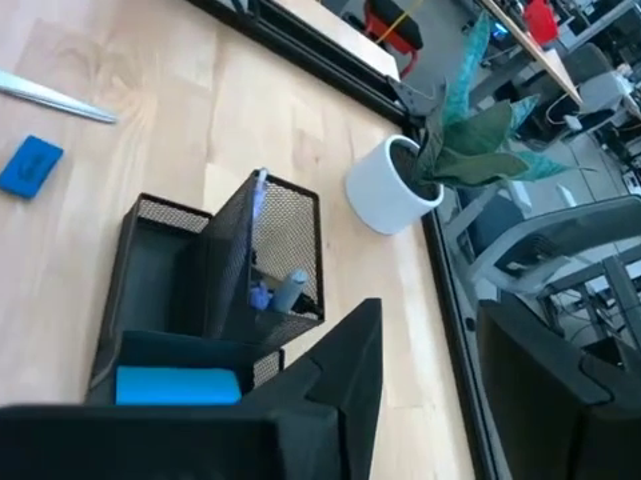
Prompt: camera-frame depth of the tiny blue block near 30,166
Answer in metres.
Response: 0.273 m

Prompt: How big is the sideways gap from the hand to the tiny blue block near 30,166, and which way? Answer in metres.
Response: 0.238 m left

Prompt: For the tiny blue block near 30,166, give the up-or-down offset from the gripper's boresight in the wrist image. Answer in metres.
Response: 0.005 m up

